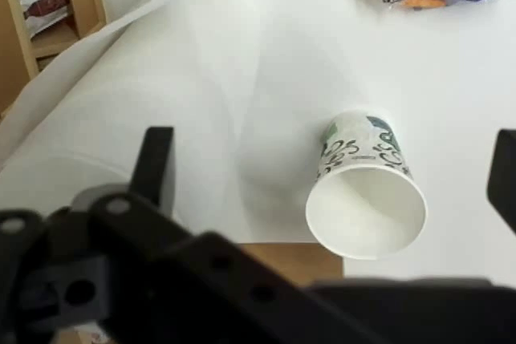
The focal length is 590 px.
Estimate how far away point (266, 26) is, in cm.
50.2
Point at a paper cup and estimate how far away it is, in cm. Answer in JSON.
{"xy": [366, 201], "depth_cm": 50.6}
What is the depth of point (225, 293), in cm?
8.3
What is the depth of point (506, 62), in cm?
48.2
